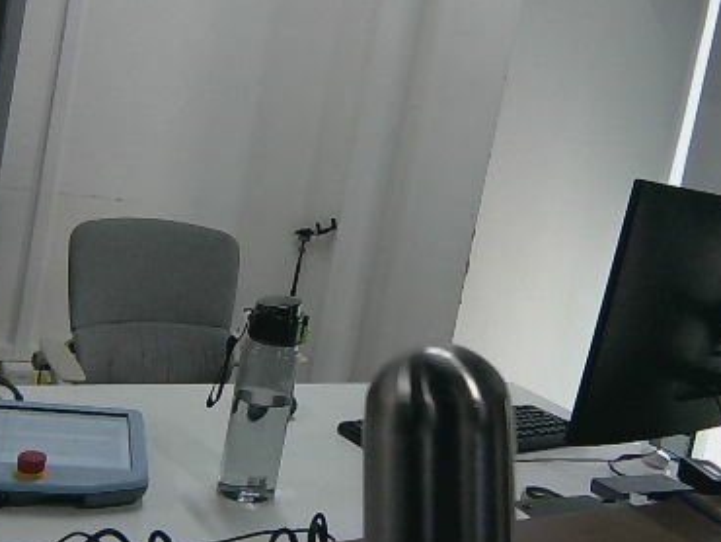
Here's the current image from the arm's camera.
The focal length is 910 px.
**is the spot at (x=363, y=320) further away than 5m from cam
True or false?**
false

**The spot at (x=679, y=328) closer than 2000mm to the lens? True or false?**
true

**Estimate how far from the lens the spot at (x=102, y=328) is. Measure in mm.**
2164mm

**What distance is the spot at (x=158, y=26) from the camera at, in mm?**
2546mm

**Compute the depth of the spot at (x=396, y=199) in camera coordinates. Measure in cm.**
267.2cm

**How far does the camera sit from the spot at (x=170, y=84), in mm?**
2607mm

